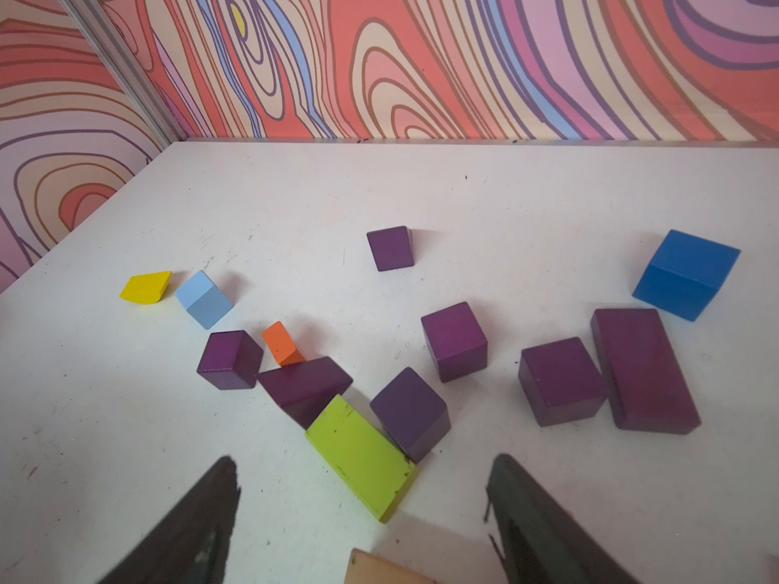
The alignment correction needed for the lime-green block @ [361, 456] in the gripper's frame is 0.2 centimetres to the left and 7.3 centimetres down.
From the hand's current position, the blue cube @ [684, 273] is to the right.
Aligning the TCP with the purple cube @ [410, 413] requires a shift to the right.
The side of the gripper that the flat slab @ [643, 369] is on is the right.
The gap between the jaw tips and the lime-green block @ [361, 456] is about 9.6 centimetres.
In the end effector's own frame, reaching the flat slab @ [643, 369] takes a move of 14.2 centimetres to the right, 2.4 centimetres down and 7.3 centimetres forward.
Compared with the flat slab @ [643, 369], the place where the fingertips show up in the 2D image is lower.
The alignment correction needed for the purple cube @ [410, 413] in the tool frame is 2.4 centimetres to the right and 4.6 centimetres down.
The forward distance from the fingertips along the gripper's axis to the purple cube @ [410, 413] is 6.6 centimetres.
